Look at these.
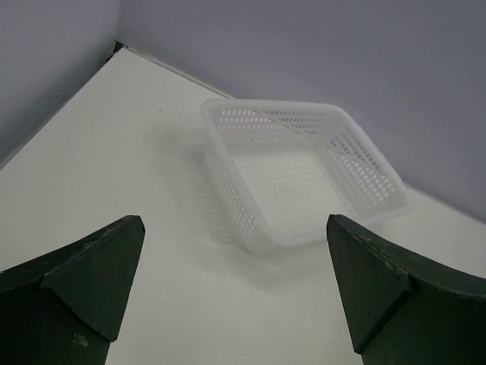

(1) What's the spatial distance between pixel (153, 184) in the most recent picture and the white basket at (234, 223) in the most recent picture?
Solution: about 13.5 cm
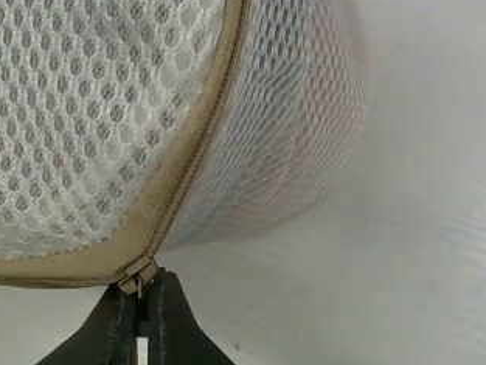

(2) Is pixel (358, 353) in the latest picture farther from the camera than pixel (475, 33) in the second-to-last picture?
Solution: no
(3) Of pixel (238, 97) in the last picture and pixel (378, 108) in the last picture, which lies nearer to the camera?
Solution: pixel (238, 97) in the last picture
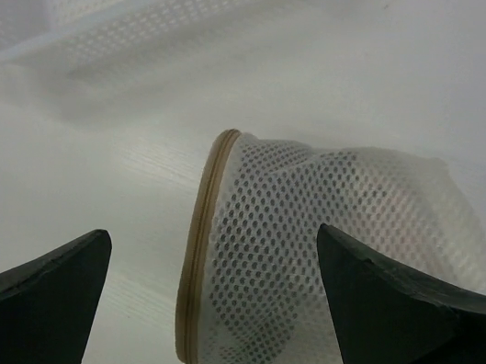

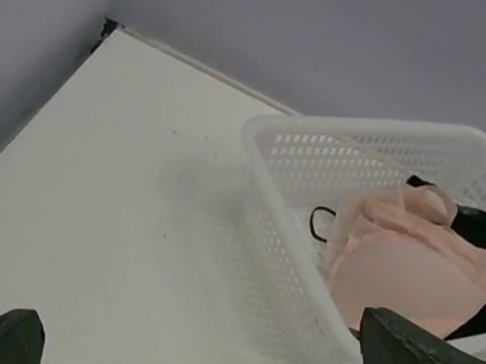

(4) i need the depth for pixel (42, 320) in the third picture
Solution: about 9.1 cm
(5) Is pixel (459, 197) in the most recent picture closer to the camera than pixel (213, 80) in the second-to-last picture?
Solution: no
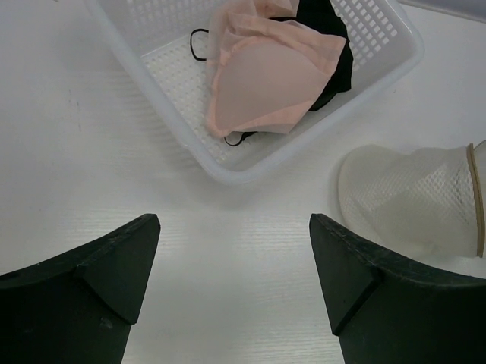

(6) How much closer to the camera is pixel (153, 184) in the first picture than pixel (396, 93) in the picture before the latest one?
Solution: 23.6 cm
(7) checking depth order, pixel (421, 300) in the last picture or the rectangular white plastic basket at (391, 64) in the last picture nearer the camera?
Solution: pixel (421, 300) in the last picture
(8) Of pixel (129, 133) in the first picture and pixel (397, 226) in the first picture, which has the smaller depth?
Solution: pixel (129, 133) in the first picture
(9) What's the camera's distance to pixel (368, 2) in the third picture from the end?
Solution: about 36.6 cm
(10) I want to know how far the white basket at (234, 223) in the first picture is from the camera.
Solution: about 49.9 cm
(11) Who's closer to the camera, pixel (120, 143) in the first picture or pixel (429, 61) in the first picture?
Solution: pixel (120, 143) in the first picture
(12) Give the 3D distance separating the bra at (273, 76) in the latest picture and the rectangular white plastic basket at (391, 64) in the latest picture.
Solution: about 17.0 cm
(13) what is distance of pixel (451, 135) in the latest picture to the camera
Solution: about 49.7 cm
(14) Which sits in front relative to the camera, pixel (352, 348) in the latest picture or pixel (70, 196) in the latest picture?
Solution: pixel (352, 348) in the latest picture
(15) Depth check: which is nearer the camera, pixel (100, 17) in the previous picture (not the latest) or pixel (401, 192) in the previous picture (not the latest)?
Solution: pixel (401, 192) in the previous picture (not the latest)
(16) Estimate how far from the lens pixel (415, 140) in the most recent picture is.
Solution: about 47.5 cm
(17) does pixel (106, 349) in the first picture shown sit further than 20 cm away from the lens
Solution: no
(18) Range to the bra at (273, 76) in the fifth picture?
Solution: about 35.7 cm
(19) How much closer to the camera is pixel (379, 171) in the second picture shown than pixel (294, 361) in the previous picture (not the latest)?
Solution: 25.2 cm
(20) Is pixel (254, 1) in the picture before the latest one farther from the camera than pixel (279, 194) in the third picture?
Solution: yes
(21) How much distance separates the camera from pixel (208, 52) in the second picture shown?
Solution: about 11.5 cm
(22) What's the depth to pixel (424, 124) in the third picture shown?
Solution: about 33.9 cm
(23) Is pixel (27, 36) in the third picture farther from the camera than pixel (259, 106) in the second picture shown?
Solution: yes
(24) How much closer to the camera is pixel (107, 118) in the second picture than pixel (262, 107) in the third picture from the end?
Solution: 24.2 cm
